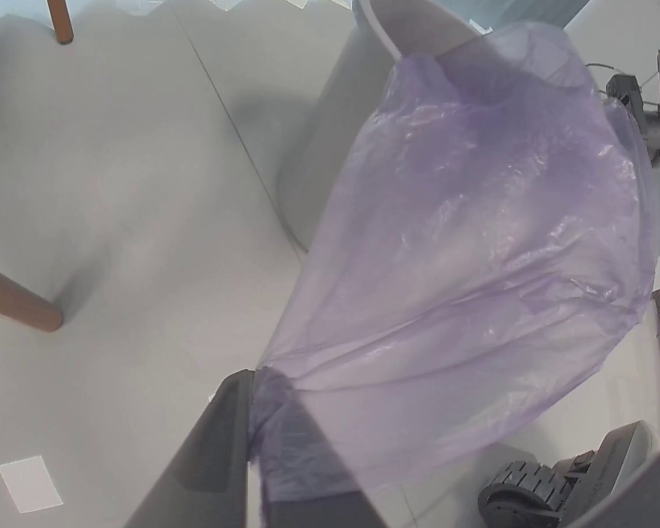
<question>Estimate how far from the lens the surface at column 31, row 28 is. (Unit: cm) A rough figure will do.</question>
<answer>22</answer>
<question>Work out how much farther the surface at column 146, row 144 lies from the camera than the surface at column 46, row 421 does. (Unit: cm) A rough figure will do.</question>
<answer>11</answer>
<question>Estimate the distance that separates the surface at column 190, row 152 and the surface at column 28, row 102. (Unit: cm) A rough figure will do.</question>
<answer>25</answer>
